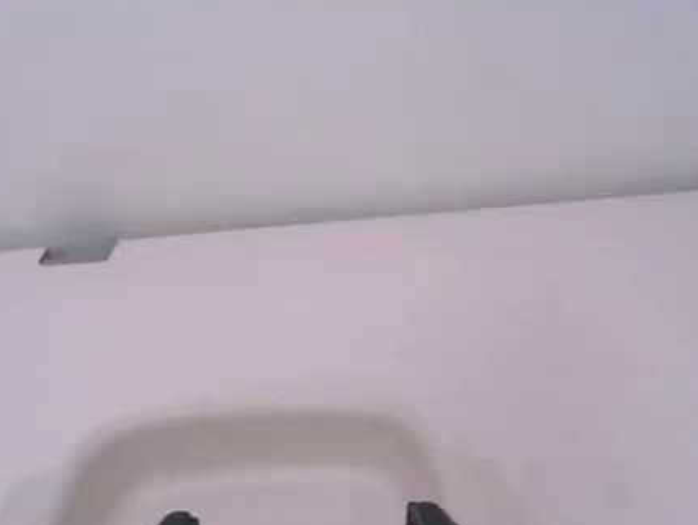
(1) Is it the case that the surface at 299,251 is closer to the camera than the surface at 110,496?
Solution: No.
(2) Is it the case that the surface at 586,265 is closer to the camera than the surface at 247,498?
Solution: No.
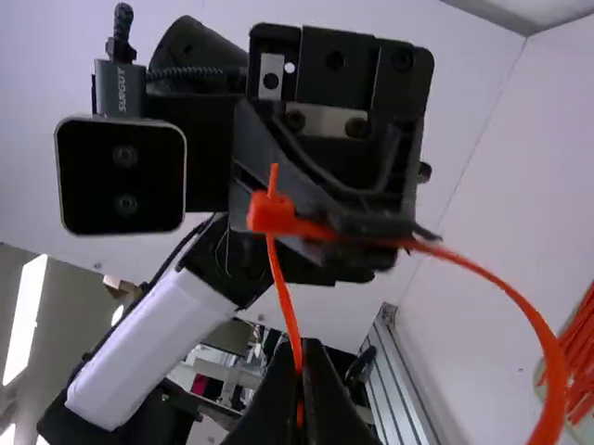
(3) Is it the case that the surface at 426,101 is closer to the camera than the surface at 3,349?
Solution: Yes.
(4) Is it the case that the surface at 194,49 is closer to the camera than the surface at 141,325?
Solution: Yes.
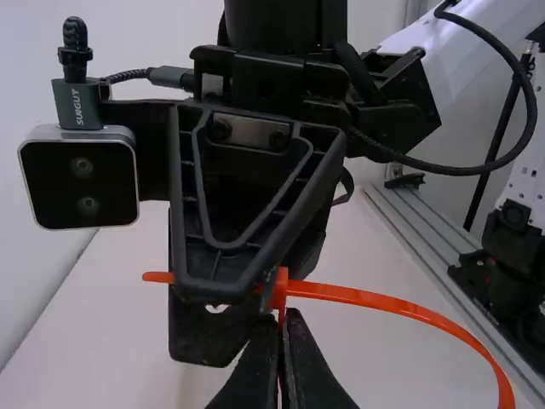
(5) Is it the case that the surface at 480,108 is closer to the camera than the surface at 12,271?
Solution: No.
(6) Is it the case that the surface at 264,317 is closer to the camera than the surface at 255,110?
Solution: Yes.
